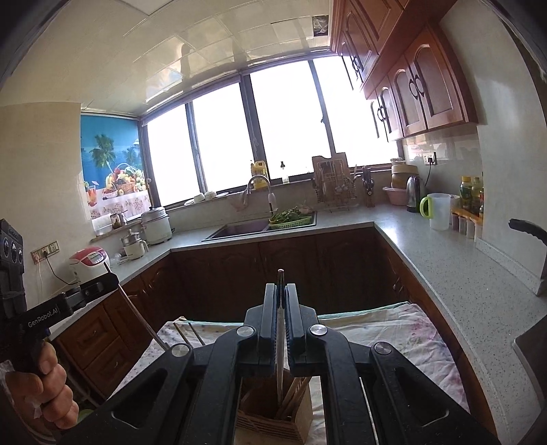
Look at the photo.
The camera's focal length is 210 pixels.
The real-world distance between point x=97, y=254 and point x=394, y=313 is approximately 156 centimeters.
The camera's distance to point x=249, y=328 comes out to 8 centimeters.
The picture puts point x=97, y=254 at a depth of 98 centimeters.
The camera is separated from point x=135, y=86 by 124 centimeters.
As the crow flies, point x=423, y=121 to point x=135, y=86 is 223 centimeters.
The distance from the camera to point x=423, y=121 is 69 centimeters.
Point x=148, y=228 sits 163 centimeters from the camera.
